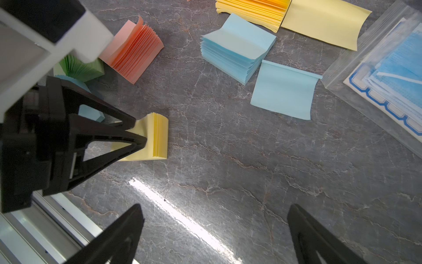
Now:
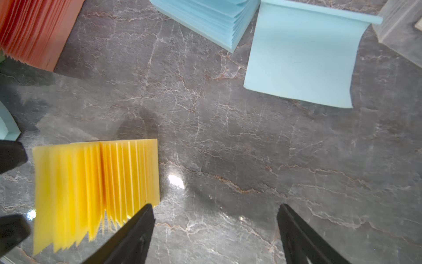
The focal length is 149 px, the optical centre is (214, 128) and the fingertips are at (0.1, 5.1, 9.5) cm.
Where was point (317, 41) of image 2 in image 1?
[291, 84]
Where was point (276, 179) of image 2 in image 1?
[267, 161]
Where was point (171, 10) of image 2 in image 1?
[211, 59]
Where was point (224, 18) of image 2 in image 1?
[243, 68]
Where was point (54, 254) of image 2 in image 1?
[107, 204]
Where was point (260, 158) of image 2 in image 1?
[257, 146]
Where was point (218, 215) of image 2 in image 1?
[228, 182]
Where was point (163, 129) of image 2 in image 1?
[199, 124]
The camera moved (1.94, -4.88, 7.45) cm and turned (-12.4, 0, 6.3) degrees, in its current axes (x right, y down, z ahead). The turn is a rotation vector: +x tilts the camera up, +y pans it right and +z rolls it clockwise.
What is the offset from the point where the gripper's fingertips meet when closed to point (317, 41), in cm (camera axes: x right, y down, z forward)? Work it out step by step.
Same point in image 1: (291, 84)
Lens distortion: small
With the camera's turn undone = (291, 84) rotated by (12.4, 0, -6.3) degrees = (291, 36)
Shift in x = 291 - 317 = -26 px
Pixels from centre = 291 - 214 = 77 px
Depth = (focal length * move right - pixels from centre * move ahead) / shift = (149 * 1.94 - 77 * 7.45) / (-26) = (289.06 - 573.65) / (-26) = -284.59 / (-26) = 10.9 cm
Right of the camera ~ 7.5 cm
Down from the camera ~ -5.9 cm
Offset = (right, down, depth) - fingertips = (7.5, -5.9, 10.9) - (0.1, 5.1, 9.5) = (7.4, -11.0, 1.4) cm
Between the fingers? no
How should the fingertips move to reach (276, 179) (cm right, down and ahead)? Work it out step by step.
Same point in image 1: (267, 161)
Lens distortion: small
With the camera's turn undone = (267, 161) rotated by (12.4, 0, -6.3) degrees = (267, 122)
Shift in y = 122 - 179 = -57 px
Pixels from centre = 122 - 128 = -6 px
Depth = (focal length * move down - pixels from centre * move ahead) / shift = (149 * (-4.88) - (-6) * 7.45) / (-57) = (-727.12 - (-44.7)) / (-57) = -682.42 / (-57) = 12.0 cm
Right of the camera ~ 5.0 cm
Down from the camera ~ 3.9 cm
Offset = (right, down, depth) - fingertips = (5.0, 3.9, 12.0) - (0.1, 5.1, 9.5) = (4.9, -1.2, 2.5) cm
Between the fingers? no
